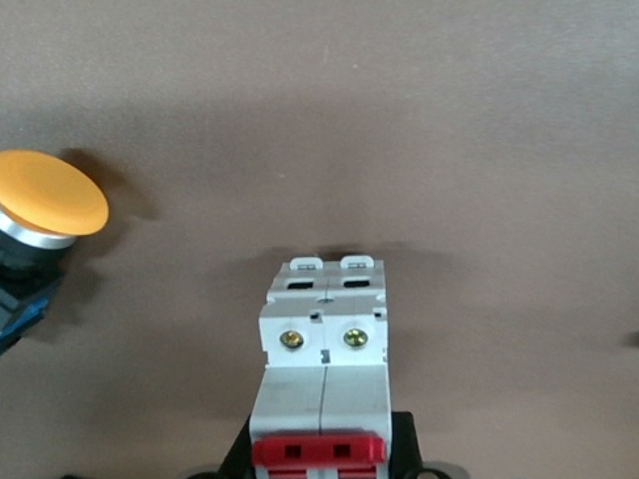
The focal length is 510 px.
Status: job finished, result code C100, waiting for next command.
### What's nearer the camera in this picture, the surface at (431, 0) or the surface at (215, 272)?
That would be the surface at (431, 0).

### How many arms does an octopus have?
An octopus has eight arms.

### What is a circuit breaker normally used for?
It cuts off the electric current when there is an overload or a short circuit.

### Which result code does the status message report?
C100

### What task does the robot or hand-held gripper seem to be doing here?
It seems to be picking up or handling electrical parts on a flat surface.

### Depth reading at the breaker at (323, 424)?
Maybe 126 millimetres.

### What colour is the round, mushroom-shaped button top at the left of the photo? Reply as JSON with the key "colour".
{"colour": "yellow-orange"}

